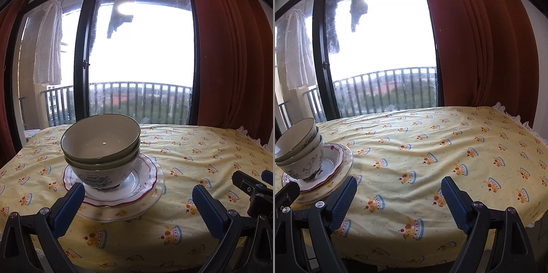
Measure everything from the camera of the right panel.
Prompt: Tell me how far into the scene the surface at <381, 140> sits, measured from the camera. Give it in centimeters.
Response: about 38.6 cm

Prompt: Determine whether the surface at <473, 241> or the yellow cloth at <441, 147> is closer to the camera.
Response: the surface at <473, 241>

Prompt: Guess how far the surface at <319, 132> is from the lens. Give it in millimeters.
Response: about 497 mm

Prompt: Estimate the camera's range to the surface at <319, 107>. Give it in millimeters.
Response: about 2055 mm

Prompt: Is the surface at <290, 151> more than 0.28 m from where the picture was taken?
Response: no

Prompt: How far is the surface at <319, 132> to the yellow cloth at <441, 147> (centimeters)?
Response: about 53.4 cm

